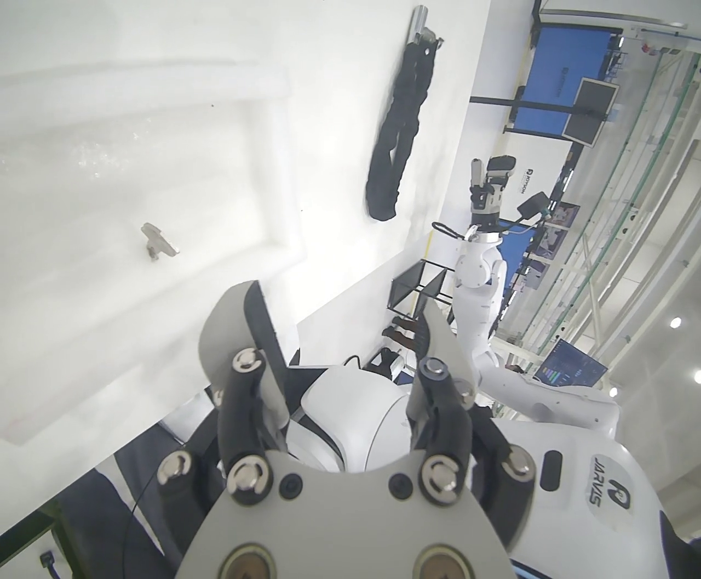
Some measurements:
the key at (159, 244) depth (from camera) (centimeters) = 17.2
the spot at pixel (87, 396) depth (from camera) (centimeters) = 16.8
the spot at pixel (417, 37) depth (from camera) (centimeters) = 32.8
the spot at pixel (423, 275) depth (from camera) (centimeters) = 337.3
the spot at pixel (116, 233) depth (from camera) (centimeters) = 16.4
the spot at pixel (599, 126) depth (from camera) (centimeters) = 163.7
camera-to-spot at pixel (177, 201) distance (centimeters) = 18.8
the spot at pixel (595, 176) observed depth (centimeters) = 381.8
